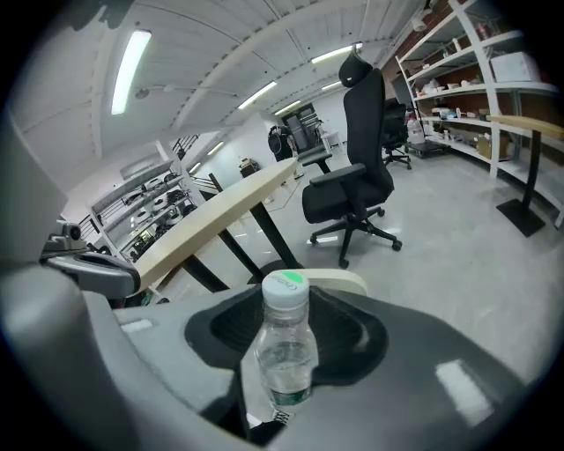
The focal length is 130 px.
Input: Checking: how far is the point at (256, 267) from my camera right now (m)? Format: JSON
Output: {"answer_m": 1.018}
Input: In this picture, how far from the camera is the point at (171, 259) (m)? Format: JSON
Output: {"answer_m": 0.167}
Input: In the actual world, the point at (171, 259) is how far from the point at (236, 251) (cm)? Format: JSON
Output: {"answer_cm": 77.2}
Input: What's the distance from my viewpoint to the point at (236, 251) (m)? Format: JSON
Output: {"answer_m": 0.905}
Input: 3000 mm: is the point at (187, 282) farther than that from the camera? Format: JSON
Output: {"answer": false}
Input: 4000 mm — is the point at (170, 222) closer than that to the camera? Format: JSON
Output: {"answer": true}
